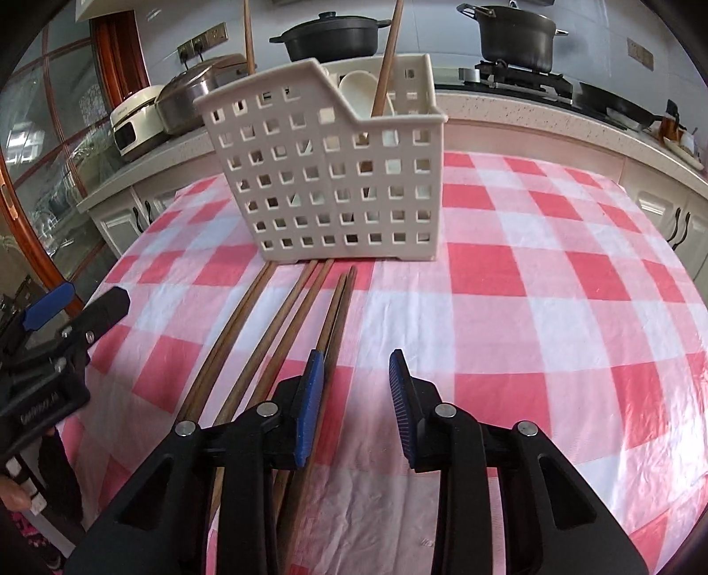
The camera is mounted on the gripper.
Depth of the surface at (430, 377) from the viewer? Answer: I'd estimate 14.0 centimetres.
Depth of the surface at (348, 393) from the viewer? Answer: I'd estimate 14.0 centimetres.
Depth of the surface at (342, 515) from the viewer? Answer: I'd estimate 9.6 centimetres.
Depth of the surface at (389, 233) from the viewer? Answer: I'd estimate 18.6 centimetres.
